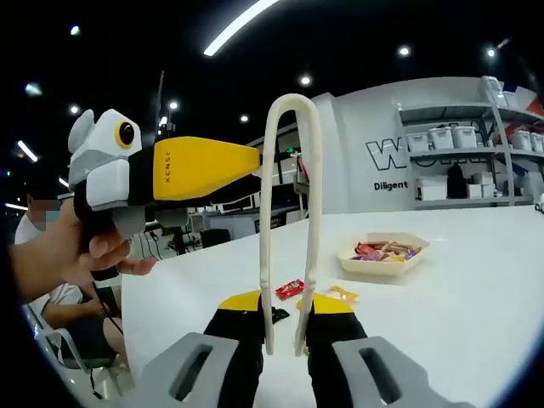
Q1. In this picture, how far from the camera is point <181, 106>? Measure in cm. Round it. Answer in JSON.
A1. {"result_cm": 242}

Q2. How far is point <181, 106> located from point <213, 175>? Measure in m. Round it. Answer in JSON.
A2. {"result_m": 3.49}

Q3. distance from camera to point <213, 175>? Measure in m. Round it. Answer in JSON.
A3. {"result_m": 0.08}

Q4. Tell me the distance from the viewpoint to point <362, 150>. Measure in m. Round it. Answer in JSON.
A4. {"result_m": 2.47}

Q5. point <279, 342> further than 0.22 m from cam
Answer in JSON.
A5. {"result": false}

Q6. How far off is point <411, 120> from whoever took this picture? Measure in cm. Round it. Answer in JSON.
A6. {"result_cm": 171}

